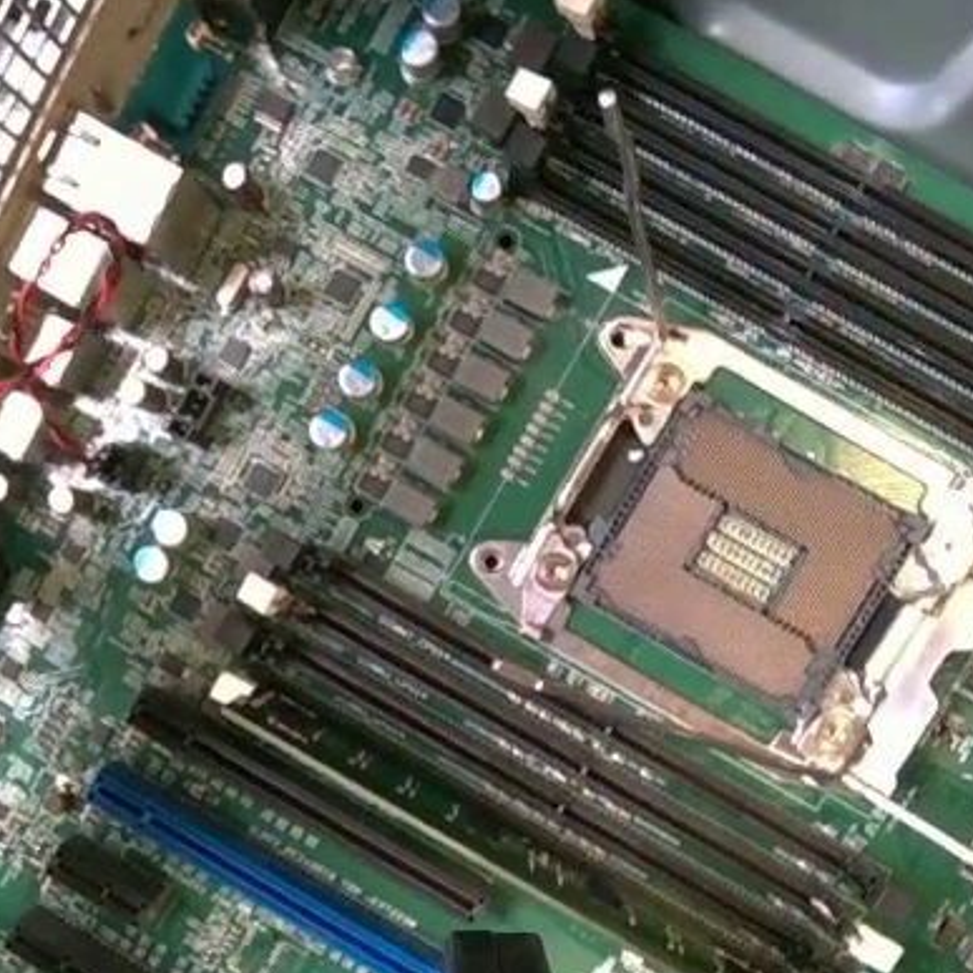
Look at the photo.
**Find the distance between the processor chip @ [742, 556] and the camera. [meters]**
about 0.22 m

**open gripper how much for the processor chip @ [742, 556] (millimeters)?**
about 57 mm

